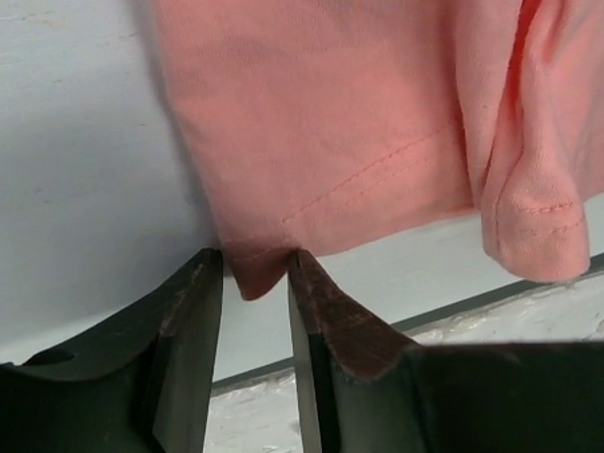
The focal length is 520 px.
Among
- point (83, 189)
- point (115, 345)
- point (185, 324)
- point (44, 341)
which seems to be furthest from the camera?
point (44, 341)

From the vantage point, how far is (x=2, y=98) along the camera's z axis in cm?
10.4

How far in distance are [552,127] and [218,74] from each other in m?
0.081

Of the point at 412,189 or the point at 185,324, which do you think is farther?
the point at 412,189

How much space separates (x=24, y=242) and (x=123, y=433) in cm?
7.8

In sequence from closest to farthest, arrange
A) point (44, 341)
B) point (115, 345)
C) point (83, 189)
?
point (115, 345) < point (83, 189) < point (44, 341)

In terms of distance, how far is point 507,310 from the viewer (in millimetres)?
221

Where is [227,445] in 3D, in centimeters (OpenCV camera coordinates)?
(-2.8, 8.3, 20.0)

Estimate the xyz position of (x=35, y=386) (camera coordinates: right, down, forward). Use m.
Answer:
(-0.022, 0.013, 0.042)

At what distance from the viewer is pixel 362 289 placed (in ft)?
0.595

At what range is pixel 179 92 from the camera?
4.46 inches

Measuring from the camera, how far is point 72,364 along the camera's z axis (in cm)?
7.0

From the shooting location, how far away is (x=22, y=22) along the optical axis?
9.8cm

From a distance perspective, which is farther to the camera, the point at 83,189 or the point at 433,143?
the point at 433,143

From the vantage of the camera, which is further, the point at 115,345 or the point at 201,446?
the point at 201,446

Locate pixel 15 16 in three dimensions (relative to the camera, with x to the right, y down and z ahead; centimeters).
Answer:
(-5.6, -4.1, 9.7)

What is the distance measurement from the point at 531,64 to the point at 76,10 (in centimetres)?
10.1

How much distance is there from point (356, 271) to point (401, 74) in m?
0.070

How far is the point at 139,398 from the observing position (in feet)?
0.239

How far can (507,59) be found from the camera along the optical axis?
0.394ft

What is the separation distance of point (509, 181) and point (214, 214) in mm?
76

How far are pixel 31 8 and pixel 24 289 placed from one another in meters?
0.071

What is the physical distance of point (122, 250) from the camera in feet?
0.446
